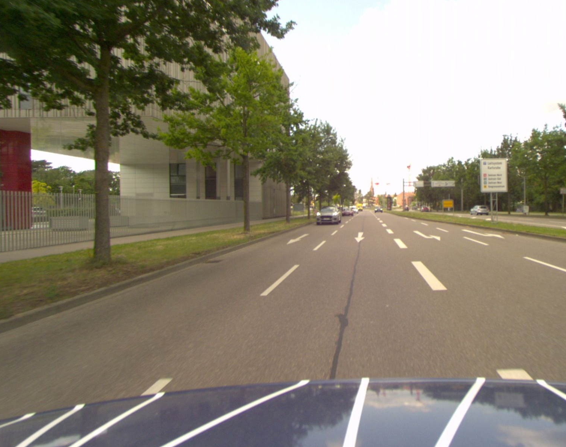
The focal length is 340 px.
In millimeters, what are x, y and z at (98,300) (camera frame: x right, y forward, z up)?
(-3140, 7250, -1363)

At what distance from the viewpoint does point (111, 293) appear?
7.65 meters

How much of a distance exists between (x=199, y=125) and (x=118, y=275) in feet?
26.9

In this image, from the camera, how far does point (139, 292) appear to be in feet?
26.8

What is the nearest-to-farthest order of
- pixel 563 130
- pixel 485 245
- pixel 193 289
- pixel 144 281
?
1. pixel 193 289
2. pixel 144 281
3. pixel 485 245
4. pixel 563 130

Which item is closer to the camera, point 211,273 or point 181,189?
point 211,273

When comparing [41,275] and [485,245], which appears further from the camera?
[485,245]

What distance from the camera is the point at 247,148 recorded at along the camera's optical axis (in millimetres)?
18266

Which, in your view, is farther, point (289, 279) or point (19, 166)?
point (19, 166)

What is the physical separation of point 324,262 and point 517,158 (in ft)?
119

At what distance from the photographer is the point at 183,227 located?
26.7 meters

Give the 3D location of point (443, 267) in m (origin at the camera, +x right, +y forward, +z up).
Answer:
(4.13, 8.11, -1.14)

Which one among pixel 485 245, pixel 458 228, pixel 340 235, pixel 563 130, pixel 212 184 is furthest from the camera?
pixel 212 184

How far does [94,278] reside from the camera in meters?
8.83

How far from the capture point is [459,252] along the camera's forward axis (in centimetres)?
1035

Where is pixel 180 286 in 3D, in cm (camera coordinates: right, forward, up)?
(-207, 831, -135)

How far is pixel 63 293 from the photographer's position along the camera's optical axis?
7672mm

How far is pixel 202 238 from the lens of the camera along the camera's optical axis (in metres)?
19.2

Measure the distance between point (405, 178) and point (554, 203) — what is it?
28295mm

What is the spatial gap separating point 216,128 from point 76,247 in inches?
306

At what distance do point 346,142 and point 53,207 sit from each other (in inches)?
1547

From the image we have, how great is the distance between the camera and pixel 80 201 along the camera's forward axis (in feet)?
59.8

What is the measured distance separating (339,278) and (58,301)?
5.07 m
